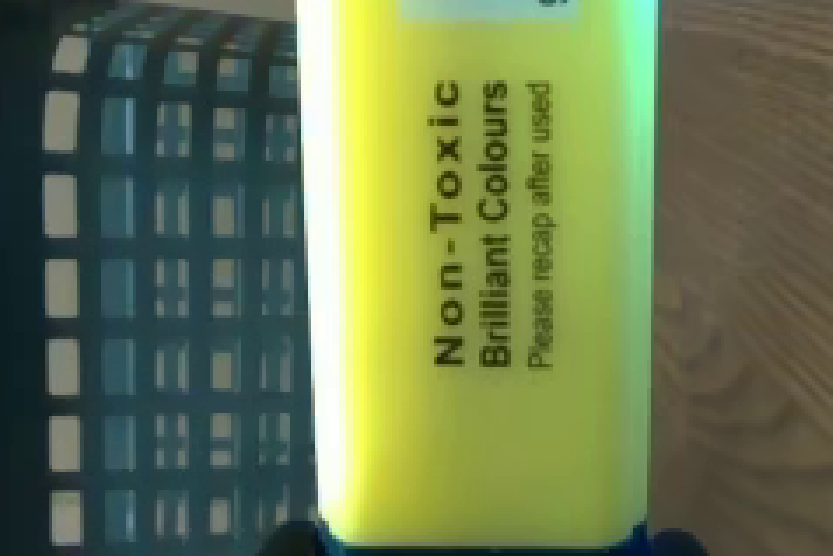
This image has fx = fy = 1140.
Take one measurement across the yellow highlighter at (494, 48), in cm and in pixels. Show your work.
Actual size: about 2.5 cm
Endpoints: (302, 48), (652, 48)
Size in the image = 652 - 302 = 350 px
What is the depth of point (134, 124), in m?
0.500
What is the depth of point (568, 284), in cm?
8.0
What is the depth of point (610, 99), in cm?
7.9
